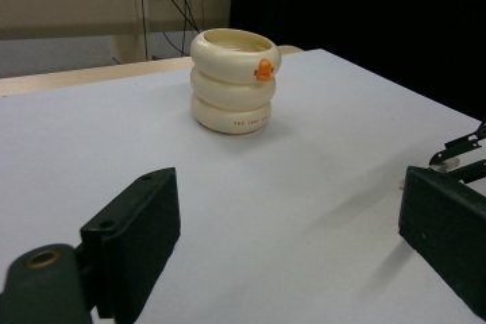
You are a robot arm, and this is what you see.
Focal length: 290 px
Quick check: the holder wider than 6cm?
[a] No [b] Yes
Answer:
b
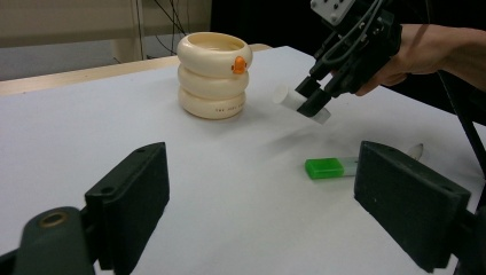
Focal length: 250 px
Quick check: the cream ringed cup wider than 4.7cm?
[a] Yes [b] No
Answer:
a
